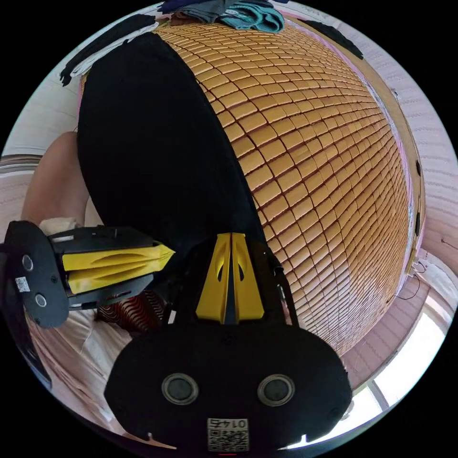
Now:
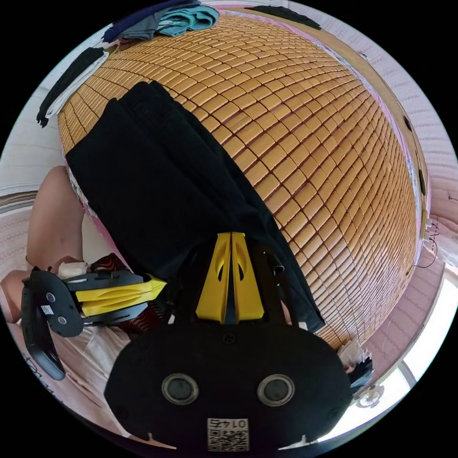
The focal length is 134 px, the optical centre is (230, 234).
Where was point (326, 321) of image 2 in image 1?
hidden
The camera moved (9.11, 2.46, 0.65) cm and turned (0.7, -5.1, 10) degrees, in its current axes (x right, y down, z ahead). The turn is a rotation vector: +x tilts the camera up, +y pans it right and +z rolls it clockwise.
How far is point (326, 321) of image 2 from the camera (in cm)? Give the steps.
Match in image 1: hidden, so can't triangulate
Depth ~ 26.8 cm
